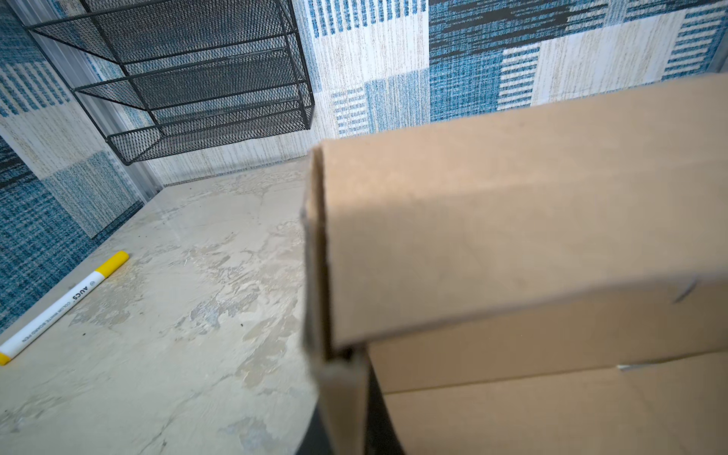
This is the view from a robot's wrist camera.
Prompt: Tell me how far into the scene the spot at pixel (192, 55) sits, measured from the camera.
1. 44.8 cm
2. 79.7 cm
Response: 1.

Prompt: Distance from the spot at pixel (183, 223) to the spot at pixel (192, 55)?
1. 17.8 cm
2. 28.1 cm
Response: 2.

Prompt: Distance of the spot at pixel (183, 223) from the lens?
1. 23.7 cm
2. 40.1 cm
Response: 2.

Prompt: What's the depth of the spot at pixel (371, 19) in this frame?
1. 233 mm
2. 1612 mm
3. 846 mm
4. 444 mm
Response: 4.

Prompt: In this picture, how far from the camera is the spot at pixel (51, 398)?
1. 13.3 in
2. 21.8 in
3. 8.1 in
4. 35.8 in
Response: 3.

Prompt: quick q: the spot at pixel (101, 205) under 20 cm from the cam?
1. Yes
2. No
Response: 2.

